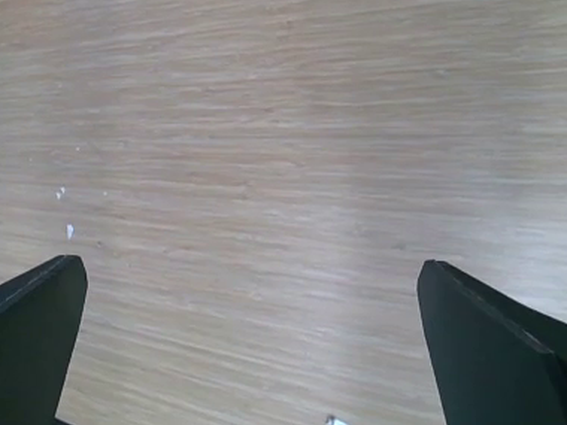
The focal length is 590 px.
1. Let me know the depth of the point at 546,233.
Roughly 38.4 cm.
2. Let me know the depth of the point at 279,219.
Roughly 48.5 cm.
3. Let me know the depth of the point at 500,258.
Roughly 40.0 cm.
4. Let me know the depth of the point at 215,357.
Roughly 53.8 cm.
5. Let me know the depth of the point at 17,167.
Roughly 66.0 cm.
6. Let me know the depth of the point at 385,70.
Roughly 42.6 cm.
